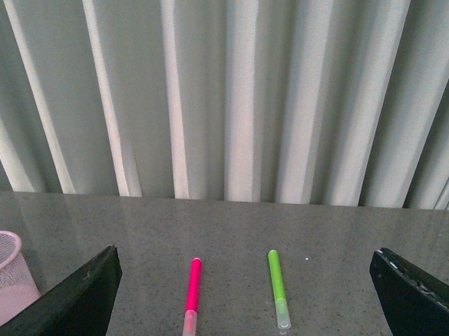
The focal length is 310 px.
gripper-frame vertical shift to the pink pen seen at column 195, row 279 ... Down: 259 mm
left or right from the jaws to the pink pen seen at column 195, row 279 ... Left
approach-axis distance from the fingertips to the pink pen seen at column 195, row 279 ... 233 mm
